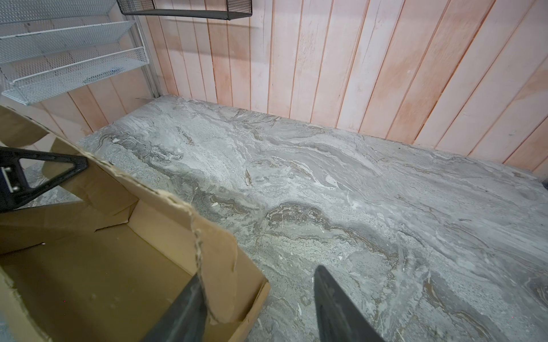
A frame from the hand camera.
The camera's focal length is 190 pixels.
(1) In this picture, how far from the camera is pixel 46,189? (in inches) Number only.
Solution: 9.2
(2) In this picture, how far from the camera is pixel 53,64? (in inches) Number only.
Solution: 19.9
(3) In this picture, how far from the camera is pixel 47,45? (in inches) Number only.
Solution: 19.0
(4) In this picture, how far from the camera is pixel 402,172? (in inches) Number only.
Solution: 17.3
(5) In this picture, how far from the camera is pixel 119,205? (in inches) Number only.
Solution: 12.6
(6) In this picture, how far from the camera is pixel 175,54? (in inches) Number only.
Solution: 26.6
